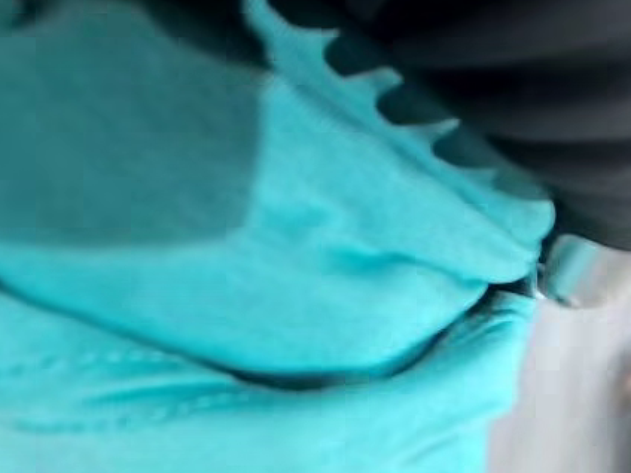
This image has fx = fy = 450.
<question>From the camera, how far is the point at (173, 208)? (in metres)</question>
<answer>It's roughly 0.067m from the lens.</answer>
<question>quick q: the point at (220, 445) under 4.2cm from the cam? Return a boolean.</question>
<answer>false</answer>
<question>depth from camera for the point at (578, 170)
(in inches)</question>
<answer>Approximately 3.2in.</answer>
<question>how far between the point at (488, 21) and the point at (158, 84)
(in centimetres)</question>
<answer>About 4.9cm, straight-line.</answer>
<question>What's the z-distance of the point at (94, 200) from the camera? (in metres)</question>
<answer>Estimated at 0.066m.</answer>
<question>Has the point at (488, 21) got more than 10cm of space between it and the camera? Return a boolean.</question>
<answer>false</answer>
